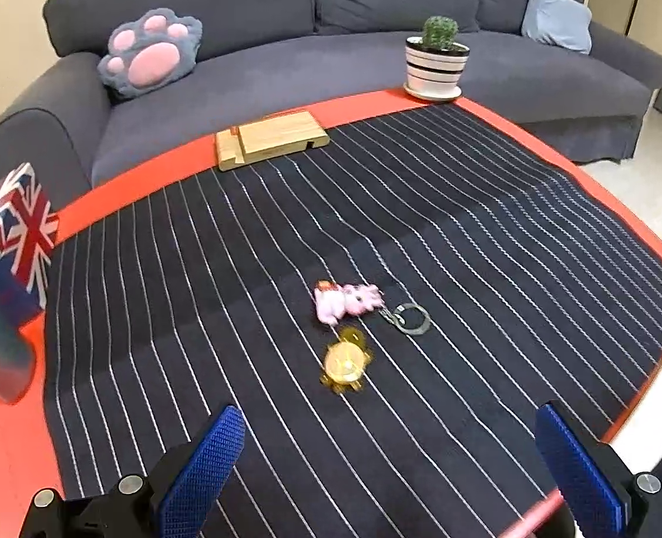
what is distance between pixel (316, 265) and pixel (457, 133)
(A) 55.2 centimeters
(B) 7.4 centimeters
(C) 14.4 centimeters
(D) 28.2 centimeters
D
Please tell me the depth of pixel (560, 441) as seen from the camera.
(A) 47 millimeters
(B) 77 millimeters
B
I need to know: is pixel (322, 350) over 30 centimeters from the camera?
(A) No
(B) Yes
A
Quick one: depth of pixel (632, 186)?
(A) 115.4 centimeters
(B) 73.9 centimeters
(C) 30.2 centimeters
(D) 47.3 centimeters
A
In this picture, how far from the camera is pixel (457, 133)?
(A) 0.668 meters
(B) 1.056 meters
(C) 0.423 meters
C
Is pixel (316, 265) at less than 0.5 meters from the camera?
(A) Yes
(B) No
A
